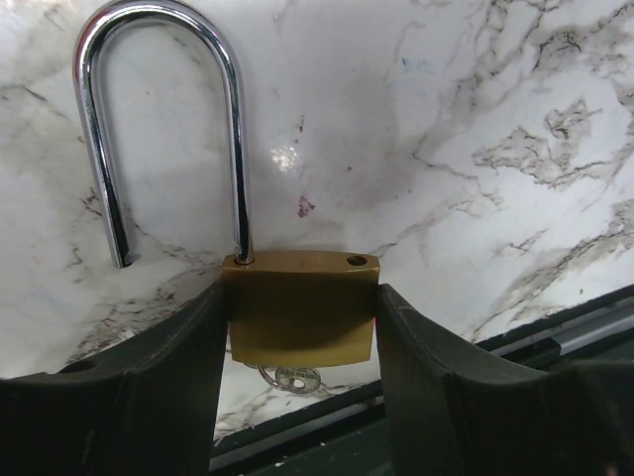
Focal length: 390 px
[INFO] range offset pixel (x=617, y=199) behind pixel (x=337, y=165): 74 mm
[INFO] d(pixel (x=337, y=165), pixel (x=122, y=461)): 114 mm
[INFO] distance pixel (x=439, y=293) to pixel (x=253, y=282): 106 mm
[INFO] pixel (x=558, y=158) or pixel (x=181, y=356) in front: pixel (x=181, y=356)
